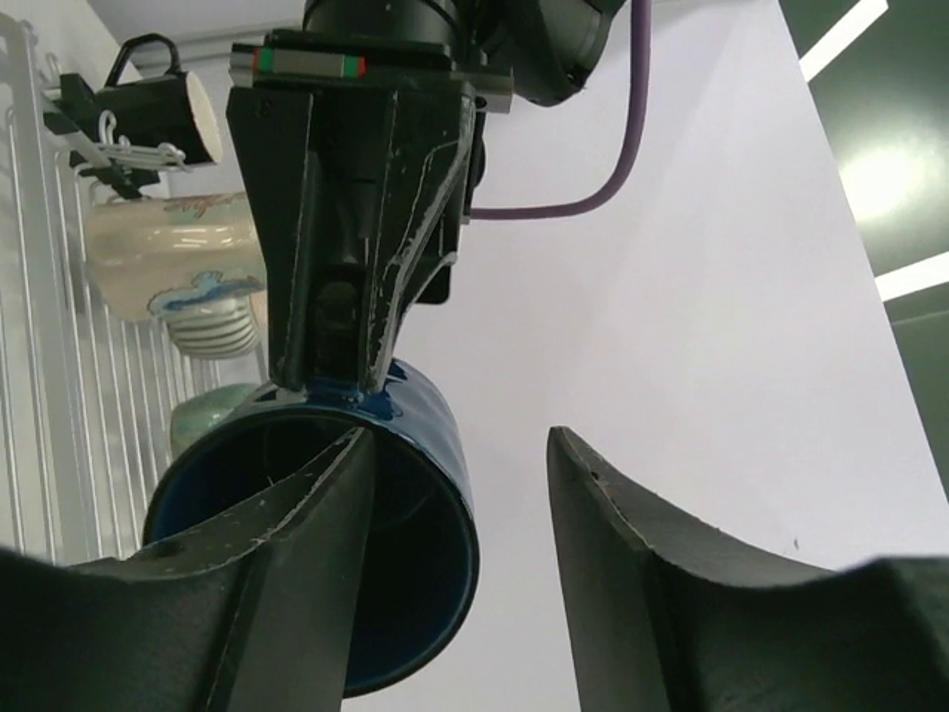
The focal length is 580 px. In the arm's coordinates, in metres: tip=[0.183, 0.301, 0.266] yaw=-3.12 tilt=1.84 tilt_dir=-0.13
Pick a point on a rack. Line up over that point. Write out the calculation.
Rack: at (94, 381)
Where the gripper would land: (421, 449)
Error right in the picture ≈ -0.244 m
Error up in the picture ≈ 0.275 m
Picture right, in the arm's axes = (cos(yaw), sin(yaw)) = (cos(-3.12), sin(-3.12)) = (-1.000, -0.022)
Picture up, in the arm's axes = (-sin(yaw), cos(yaw)) = (0.022, -1.000)
Move = error right × picture right + error up × picture up = -0.244 × (-1.000, -0.022) + 0.275 × (0.022, -1.000) = (0.250, -0.270) m
Target = tip + move = (0.183, 0.301) + (0.250, -0.270) = (0.433, 0.031) m
Length of the move = √(0.250² + (-0.270)²) = 0.368 m
Lined up before the move (within 0.02 m)? 0.368 ≥ 0.02, so no
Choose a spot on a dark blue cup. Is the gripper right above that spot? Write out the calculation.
Dark blue cup: at (420, 567)
Where the gripper would land: (421, 449)
Error right in the picture ≈ 0.016 m
Error up in the picture ≈ 0.054 m (as if seen from straight overhead; perspective puts the point's pixel below the landing spot)
Picture right, in the arm's axes = (cos(yaw), sin(yaw)) = (cos(-3.12), sin(-3.12)) = (-1.000, -0.022)
Picture up, in the arm's axes = (-sin(yaw), cos(yaw)) = (0.022, -1.000)
Move = error right × picture right + error up × picture up = 0.016 × (-1.000, -0.022) + 0.054 × (0.022, -1.000) = (-0.015, -0.054) m
Target = tip + move = (0.183, 0.301) + (-0.015, -0.054) = (0.168, 0.247) m
Length of the move = √((-0.015)² + (-0.054)²) = 0.056 m
Lined up (within 0.02 m)? 0.056 ≥ 0.02, so no
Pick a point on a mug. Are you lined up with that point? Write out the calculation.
Mug: at (163, 258)
Where the gripper would land: (421, 449)
Error right in the picture ≈ -0.272 m
Error up in the picture ≈ 0.185 m
Picture right, in the arm's axes = (cos(yaw), sin(yaw)) = (cos(-3.12), sin(-3.12)) = (-1.000, -0.022)
Picture up, in the arm's axes = (-sin(yaw), cos(yaw)) = (0.022, -1.000)
Move = error right × picture right + error up × picture up = -0.272 × (-1.000, -0.022) + 0.185 × (0.022, -1.000) = (0.276, -0.179) m
Target = tip + move = (0.183, 0.301) + (0.276, -0.179) = (0.459, 0.122) m
Length of the move = √(0.276² + (-0.179)²) = 0.329 m
Lined up (within 0.02 m)? 0.329 ≥ 0.02, so no
